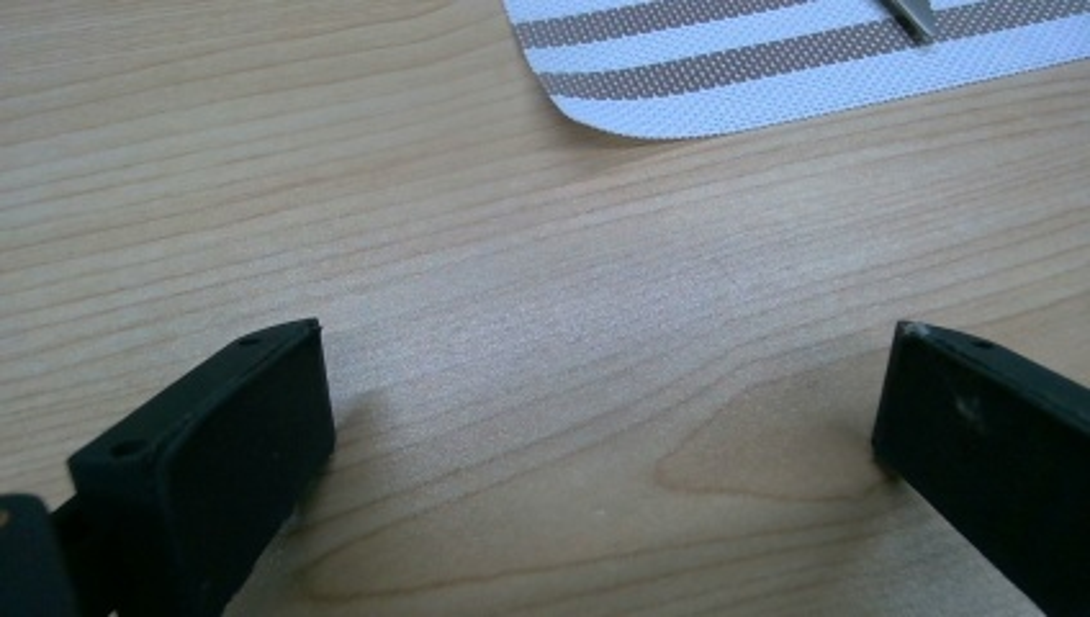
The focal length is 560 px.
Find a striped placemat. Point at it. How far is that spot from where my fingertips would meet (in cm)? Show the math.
Where the fingertips would meet: at (593, 346), depth ≈ 11.4 cm
Striped placemat: at (659, 70), depth ≈ 13.5 cm
Ahead = object depth - fingertip depth = 13.5 - 11.4 = 2.1 cm
Right of the fingertips ≈ 1.8 cm
Down from the fingertips ≈ -6.6 cm
Total distance = √(ahead² + right² + down²) = √(2.1² + 1.8² + (-6.6)²) = 7.2 cm
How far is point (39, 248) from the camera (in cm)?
11.4
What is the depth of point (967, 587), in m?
0.087
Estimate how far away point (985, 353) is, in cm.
7.0
